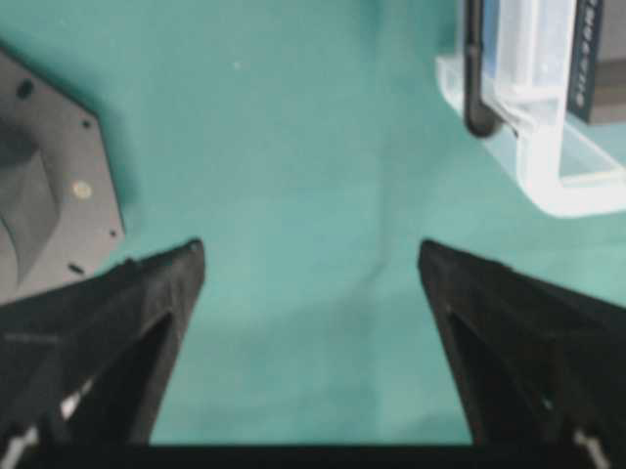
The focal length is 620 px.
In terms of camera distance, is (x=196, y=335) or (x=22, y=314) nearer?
(x=22, y=314)

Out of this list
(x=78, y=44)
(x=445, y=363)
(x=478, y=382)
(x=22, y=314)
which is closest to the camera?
(x=22, y=314)

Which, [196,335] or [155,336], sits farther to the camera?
[196,335]

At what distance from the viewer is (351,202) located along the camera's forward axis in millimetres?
457

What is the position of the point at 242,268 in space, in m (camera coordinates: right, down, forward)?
(-0.047, 0.030, 0.475)

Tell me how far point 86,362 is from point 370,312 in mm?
420

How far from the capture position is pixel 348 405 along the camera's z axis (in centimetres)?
55.5

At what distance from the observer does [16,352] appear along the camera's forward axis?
0.303 feet

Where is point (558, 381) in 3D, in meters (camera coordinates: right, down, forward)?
(0.036, 0.022, 0.089)

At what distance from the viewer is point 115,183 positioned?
0.429 m

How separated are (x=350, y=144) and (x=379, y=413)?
0.861 ft

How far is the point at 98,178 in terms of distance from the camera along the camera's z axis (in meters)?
0.412

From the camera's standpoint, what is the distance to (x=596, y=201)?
0.289 metres

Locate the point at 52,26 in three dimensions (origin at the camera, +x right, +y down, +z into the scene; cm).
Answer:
(-15.2, -12.3, 37.7)

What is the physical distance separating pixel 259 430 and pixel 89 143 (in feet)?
0.986

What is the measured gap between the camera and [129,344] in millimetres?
120

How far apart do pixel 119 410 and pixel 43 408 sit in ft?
0.127

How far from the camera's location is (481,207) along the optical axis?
470 millimetres

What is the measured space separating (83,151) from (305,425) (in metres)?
0.312

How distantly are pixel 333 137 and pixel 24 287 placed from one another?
24.2cm

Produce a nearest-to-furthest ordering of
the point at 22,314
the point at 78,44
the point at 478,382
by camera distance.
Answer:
1. the point at 22,314
2. the point at 478,382
3. the point at 78,44

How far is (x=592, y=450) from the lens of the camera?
84mm

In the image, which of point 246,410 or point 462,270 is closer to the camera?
point 462,270
